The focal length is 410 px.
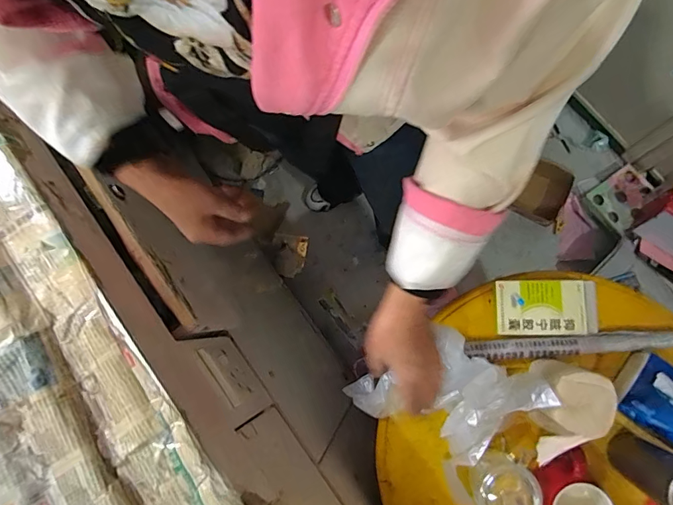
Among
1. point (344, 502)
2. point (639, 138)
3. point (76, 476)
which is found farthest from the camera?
point (639, 138)

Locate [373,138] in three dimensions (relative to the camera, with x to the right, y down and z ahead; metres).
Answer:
(0.049, -0.146, 0.519)

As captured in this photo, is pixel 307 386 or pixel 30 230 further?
pixel 307 386

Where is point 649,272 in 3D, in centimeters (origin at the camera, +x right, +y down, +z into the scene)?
(91.3, 5.9, 109.4)

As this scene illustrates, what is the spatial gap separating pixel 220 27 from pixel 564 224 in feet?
4.204

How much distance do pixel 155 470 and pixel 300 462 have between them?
0.726 feet

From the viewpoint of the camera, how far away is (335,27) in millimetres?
205

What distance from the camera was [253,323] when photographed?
1267mm

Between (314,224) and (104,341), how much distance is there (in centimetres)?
98.8

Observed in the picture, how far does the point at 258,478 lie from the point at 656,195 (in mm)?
1283

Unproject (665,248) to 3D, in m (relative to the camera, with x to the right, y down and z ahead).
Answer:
(0.968, -0.013, 1.100)

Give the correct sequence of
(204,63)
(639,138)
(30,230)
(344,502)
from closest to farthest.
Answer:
(204,63), (30,230), (344,502), (639,138)

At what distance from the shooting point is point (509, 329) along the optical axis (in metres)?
0.632

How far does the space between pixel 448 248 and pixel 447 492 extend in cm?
48.5

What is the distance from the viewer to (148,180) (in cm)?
43.2

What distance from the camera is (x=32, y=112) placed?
0.390 m

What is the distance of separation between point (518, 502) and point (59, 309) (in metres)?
0.600

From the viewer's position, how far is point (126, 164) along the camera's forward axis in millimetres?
425

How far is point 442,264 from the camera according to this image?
1.251 ft

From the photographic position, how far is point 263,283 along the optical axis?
1337 millimetres

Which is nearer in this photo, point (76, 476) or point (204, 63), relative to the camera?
point (204, 63)

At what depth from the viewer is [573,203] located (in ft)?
4.094

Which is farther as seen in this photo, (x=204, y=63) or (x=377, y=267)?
(x=377, y=267)
